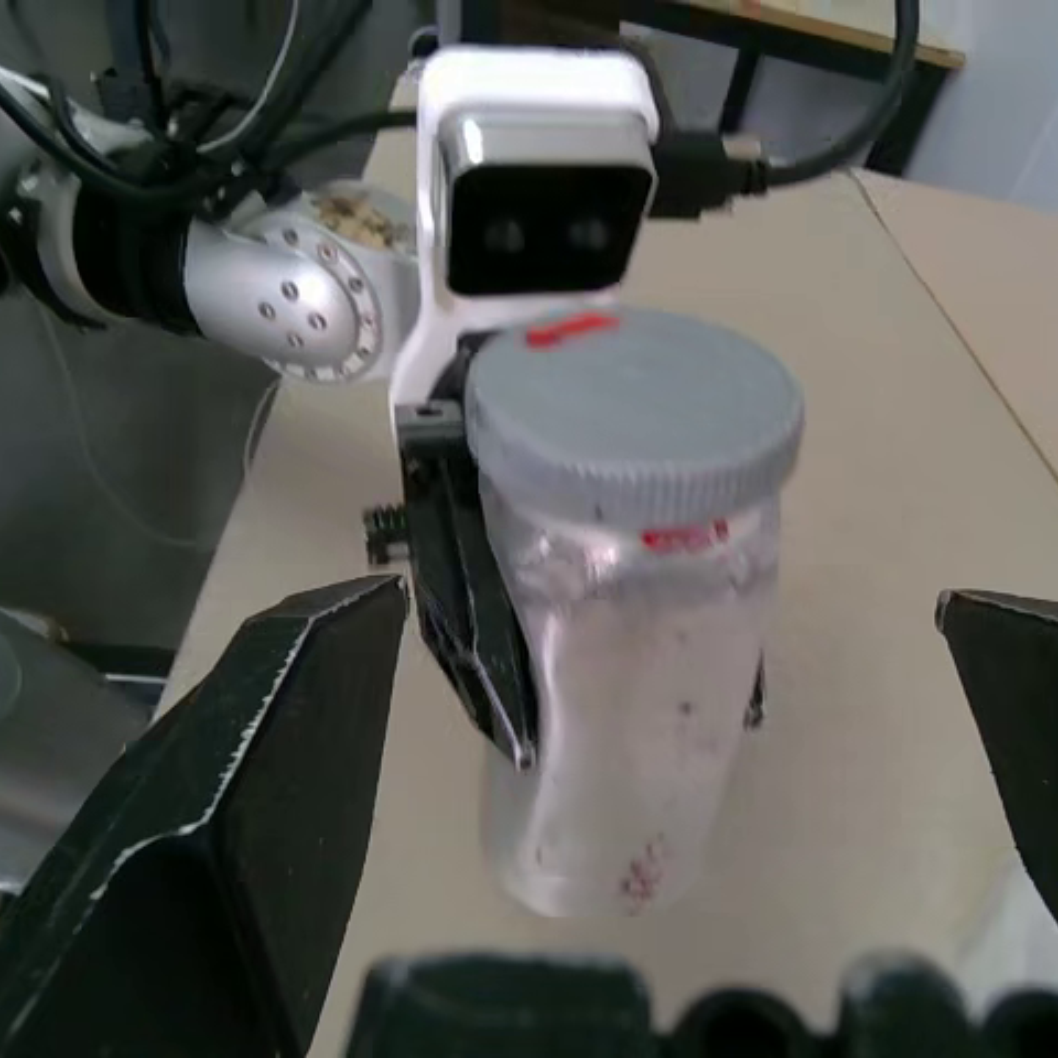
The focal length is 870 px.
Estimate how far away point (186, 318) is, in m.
0.283
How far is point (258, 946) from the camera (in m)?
0.062
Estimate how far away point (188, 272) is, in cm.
27.1
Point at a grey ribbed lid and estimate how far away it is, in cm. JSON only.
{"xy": [646, 419], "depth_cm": 12.3}
